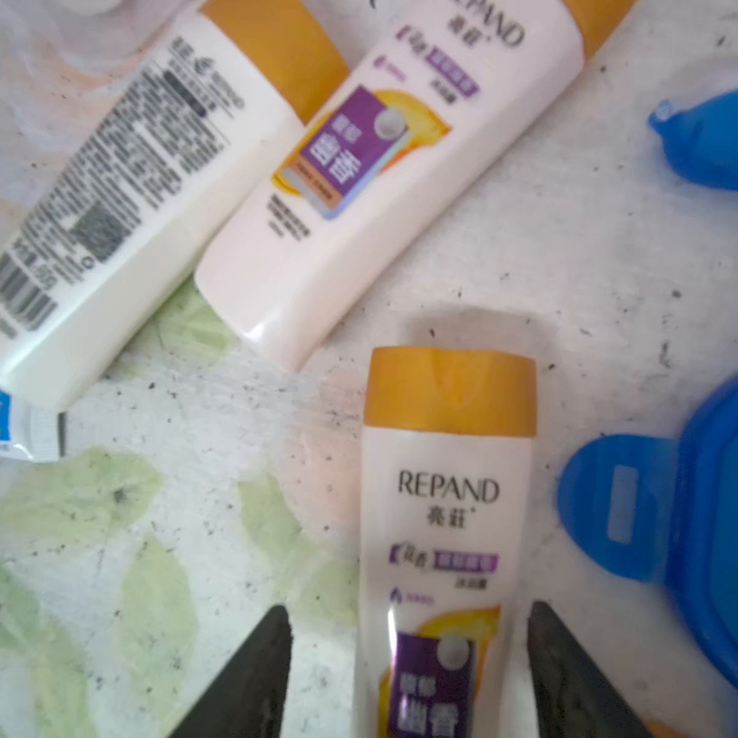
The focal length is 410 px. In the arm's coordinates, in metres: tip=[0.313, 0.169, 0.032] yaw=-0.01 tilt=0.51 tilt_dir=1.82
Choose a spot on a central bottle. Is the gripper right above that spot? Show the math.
Central bottle: at (449, 499)
Where the gripper would land: (409, 621)
Error right in the picture ~ 0.009 m
Error up in the picture ~ 0.026 m
Picture right, in the arm's axes = (cos(yaw), sin(yaw)) = (cos(-0.01), sin(-0.01)) = (1.000, -0.010)
Picture up, in the arm's axes = (-sin(yaw), cos(yaw)) = (0.010, 1.000)
Move = error right * picture right + error up * picture up = 0.009 * (1.000, -0.010) + 0.026 * (0.010, 1.000) = (0.009, 0.026) m
Goal = tip + move = (0.313, 0.169) + (0.009, 0.026) = (0.322, 0.195) m
Length of the move = sqrt(0.009**2 + 0.026**2) = 0.028 m
Lined up (within 0.02 m)? 0.028 >= 0.02, so no
